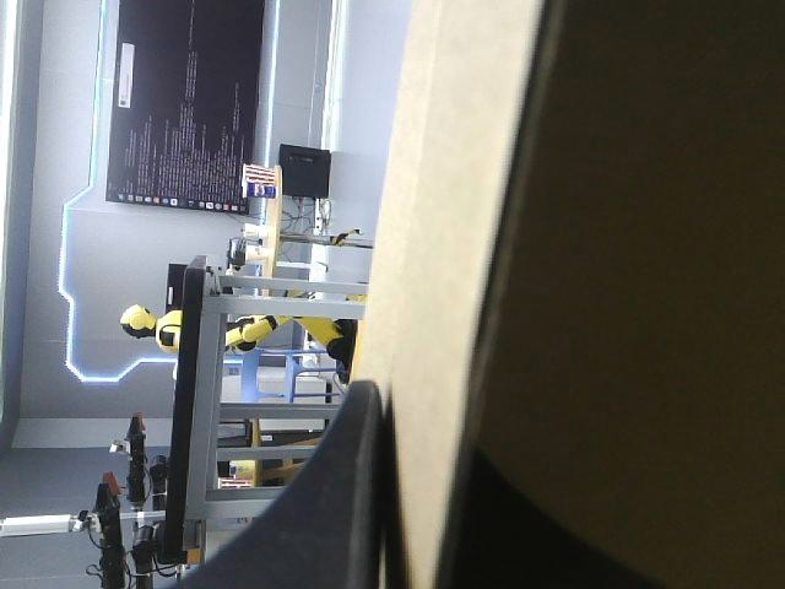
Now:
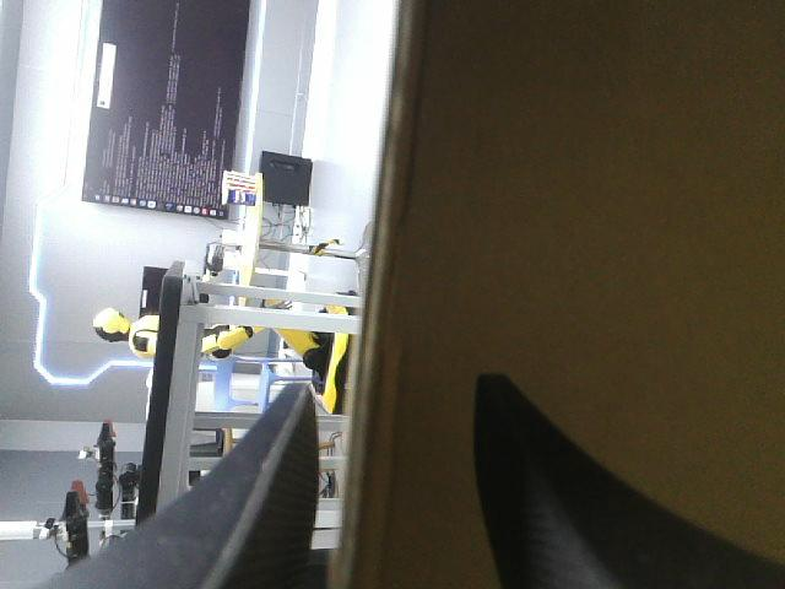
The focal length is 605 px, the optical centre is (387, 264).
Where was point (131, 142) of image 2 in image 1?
[152, 141]
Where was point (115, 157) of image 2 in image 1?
[137, 156]
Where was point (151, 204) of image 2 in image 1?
[173, 201]
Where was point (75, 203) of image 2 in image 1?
[99, 203]
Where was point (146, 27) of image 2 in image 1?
[163, 26]
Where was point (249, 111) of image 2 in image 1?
[267, 105]
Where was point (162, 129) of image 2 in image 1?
[182, 126]
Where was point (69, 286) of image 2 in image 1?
[96, 284]
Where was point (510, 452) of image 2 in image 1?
on the gripper
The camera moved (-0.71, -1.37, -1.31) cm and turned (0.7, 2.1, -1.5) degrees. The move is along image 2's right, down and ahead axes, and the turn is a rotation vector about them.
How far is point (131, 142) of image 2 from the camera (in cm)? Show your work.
Same point in image 1: (152, 141)
Lens distortion: small
Corrected for the turn = (152, 141) rotated by (-0.7, -2.1, 1.5) degrees = (130, 140)
Shift in y = 140 − 142 = -2 px, too small to triangulate
Depth by eye ≈ 558.2 cm
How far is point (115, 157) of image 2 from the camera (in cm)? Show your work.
Same point in image 1: (137, 156)
Lens distortion: small
Corrected for the turn = (137, 156) rotated by (-0.7, -2.1, 1.5) degrees = (114, 155)
Shift in y = 155 − 157 = -2 px, too small to triangulate
Depth by eye ≈ 556.7 cm
